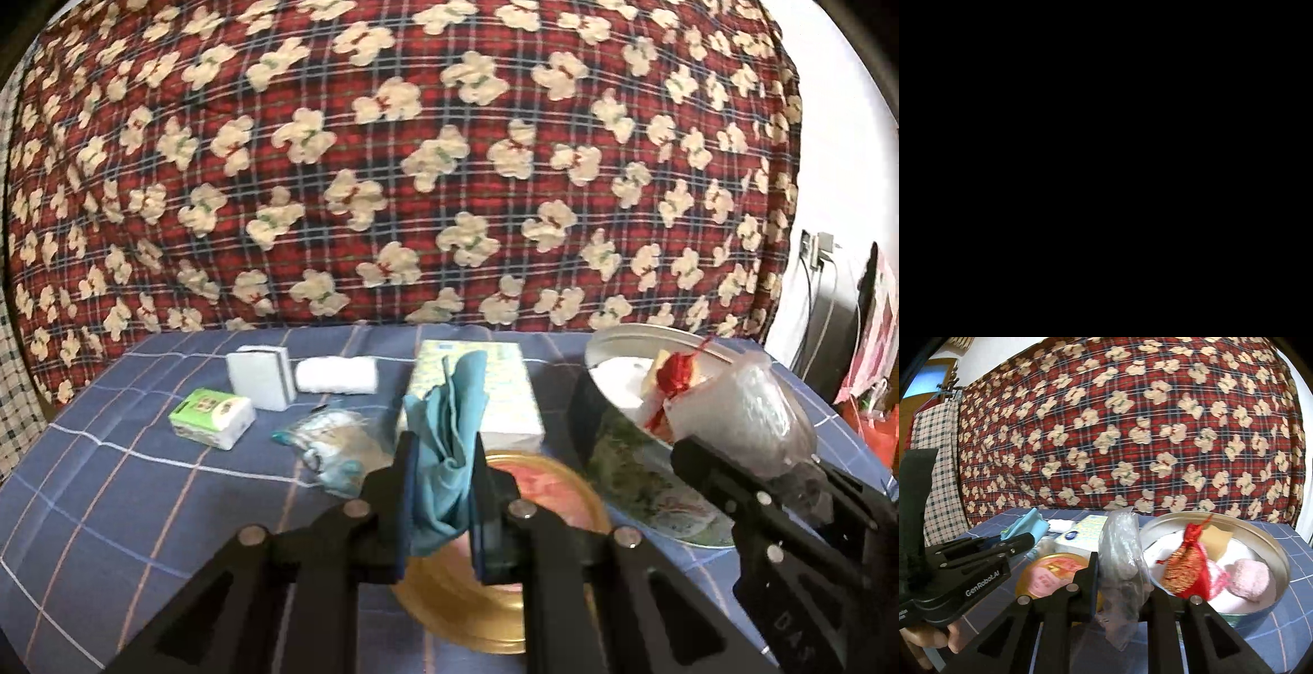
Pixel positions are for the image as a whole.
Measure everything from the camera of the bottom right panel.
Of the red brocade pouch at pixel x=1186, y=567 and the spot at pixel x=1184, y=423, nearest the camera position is the red brocade pouch at pixel x=1186, y=567.
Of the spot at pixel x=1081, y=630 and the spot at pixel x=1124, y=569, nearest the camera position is the spot at pixel x=1124, y=569.
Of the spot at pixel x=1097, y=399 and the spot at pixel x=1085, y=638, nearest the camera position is the spot at pixel x=1085, y=638.
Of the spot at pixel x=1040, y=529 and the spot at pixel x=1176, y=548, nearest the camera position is the spot at pixel x=1040, y=529.
